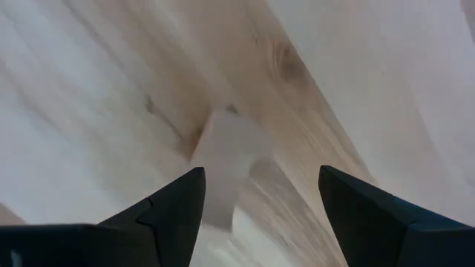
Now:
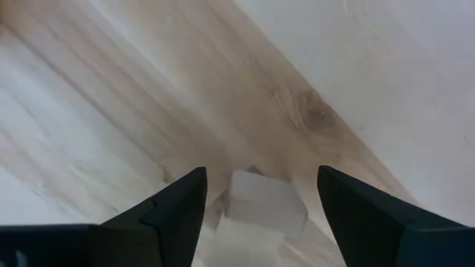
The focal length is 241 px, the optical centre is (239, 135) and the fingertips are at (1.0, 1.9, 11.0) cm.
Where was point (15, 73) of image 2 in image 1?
out of view
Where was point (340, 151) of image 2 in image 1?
[305, 102]
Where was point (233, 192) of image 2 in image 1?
[209, 134]
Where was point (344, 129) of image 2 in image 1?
[310, 83]
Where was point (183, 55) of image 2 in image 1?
out of view
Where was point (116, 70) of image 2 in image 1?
out of view
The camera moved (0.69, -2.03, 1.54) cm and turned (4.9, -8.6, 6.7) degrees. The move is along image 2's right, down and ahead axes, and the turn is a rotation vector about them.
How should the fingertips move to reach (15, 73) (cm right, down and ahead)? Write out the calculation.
Match in image 1: out of view, so can't triangulate
Estimated depth ~ 11.1 cm
Right of the camera ~ -10.5 cm
Down from the camera ~ -2.9 cm
From the fingertips = (right, down, depth) - fingertips = (-10.5, -2.9, 11.1) - (1.0, 1.9, 11.0) = (-11.5, -4.8, 0.1) cm
Between the fingers? no
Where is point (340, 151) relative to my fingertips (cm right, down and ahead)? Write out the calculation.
Match in image 1: (305, 102)
Lens distortion: small
With the camera's turn undone = (305, 102) rotated by (-4.9, 8.6, -6.7) degrees = (342, 112)
Shift in y = 112 - 151 = -39 px
Pixels from centre = 112 - 135 = -23 px
Depth = (focal length * move down - pixels from centre * move ahead) / shift = (241 * (-2.03) - (-23) * 1.54) / (-39) = (-489.23 - (-35.42)) / (-39) = -453.81 / (-39) = 11.6 cm
Right of the camera = (x - centre x) * depth / focal length = (340 - 239) * 11.6 / 241 = 4.9 cm
Down from the camera = (y - centre y) * depth / focal length = (151 - 135) * 11.6 / 241 = 0.8 cm
From the fingertips = (right, down, depth) - fingertips = (4.9, 0.8, 11.6) - (1.0, 1.9, 11.0) = (3.9, -1.1, 0.6) cm
Between the fingers? maybe
